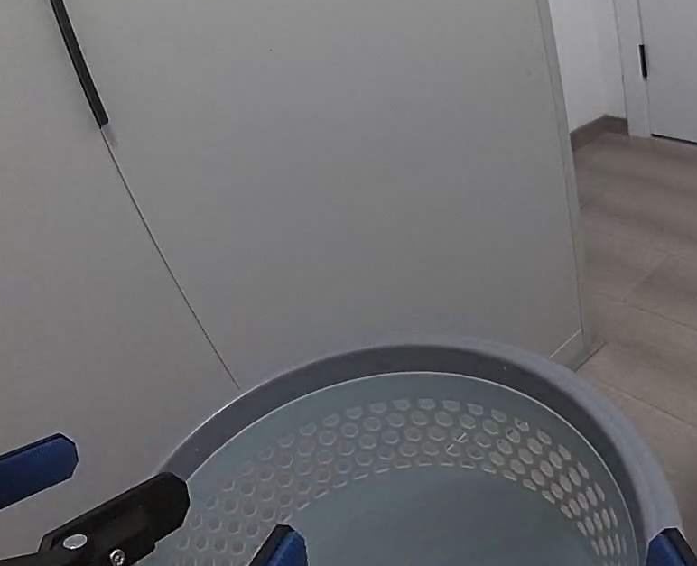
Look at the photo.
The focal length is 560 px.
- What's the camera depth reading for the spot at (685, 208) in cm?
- 114.7 centimetres
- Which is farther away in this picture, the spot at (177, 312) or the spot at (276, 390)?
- the spot at (177, 312)
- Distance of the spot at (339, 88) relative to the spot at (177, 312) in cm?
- 24.6 centimetres
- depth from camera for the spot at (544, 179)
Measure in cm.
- 68.8 centimetres
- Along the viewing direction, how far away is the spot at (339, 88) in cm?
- 50.0 centimetres
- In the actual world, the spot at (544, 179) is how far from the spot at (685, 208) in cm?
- 70.8 centimetres
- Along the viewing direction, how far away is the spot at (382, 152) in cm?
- 54.6 centimetres
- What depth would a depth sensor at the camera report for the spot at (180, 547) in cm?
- 27.1 centimetres
